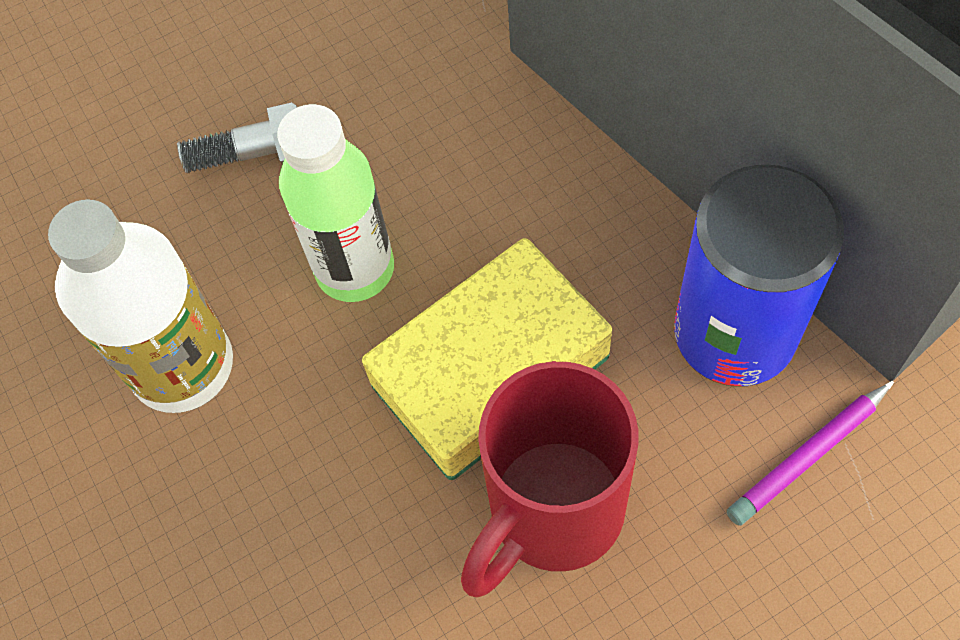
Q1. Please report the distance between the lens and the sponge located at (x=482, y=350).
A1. 0.62 meters, roughly.

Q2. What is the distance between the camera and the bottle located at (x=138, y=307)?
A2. Roughly 0.55 meters.

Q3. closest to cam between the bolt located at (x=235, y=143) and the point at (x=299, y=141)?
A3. The point at (x=299, y=141), I think.

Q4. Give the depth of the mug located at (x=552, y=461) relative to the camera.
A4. I'd say 0.62 meters.

